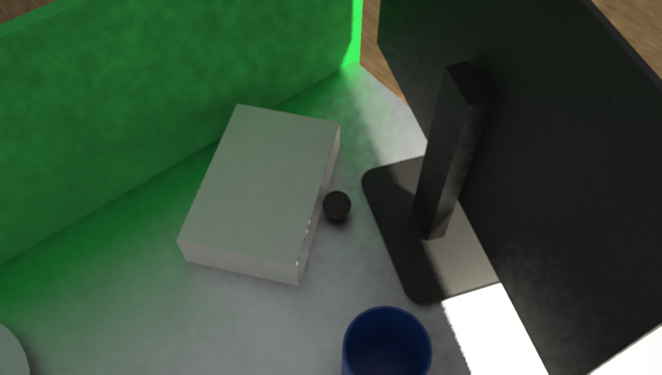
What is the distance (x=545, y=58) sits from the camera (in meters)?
0.424

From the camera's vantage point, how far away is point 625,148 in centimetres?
36.3

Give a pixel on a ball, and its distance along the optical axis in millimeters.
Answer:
(336, 205), 739 millimeters

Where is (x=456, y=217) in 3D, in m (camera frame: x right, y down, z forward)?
(0.174, 0.042, 0.759)

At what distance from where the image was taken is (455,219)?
0.757 m

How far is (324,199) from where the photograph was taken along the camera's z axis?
75.3 centimetres

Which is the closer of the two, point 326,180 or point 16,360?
point 16,360

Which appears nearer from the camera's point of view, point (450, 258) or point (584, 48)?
point (584, 48)

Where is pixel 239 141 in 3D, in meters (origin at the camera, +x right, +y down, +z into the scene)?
(-0.129, -0.064, 0.770)

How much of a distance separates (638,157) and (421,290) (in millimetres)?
386

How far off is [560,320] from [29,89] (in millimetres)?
588

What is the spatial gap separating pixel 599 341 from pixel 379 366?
274 millimetres

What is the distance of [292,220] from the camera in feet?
2.294

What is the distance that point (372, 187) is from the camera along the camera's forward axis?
30.99 inches

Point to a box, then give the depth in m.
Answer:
[262, 194], 0.721 m

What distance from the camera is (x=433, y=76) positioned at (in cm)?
64.5

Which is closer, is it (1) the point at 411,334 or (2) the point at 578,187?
(2) the point at 578,187

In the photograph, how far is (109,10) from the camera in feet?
1.927

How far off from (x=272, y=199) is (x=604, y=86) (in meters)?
0.444
